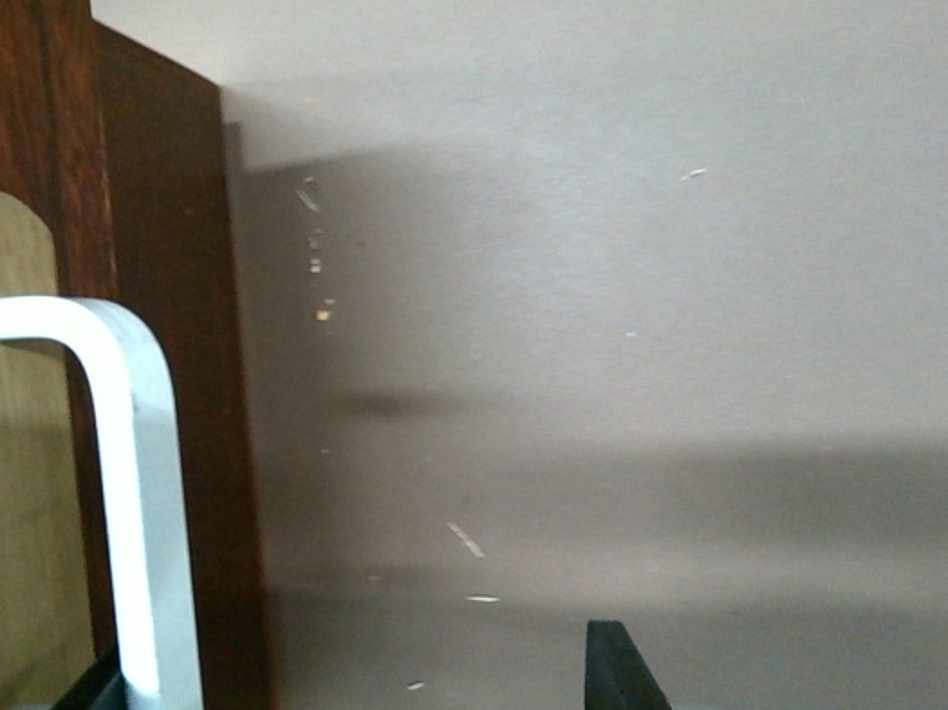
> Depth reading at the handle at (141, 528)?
4.7 inches
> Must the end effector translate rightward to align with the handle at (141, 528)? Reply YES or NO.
NO
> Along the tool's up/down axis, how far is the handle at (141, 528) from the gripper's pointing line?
1.5 inches up
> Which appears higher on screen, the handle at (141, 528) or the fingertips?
the handle at (141, 528)
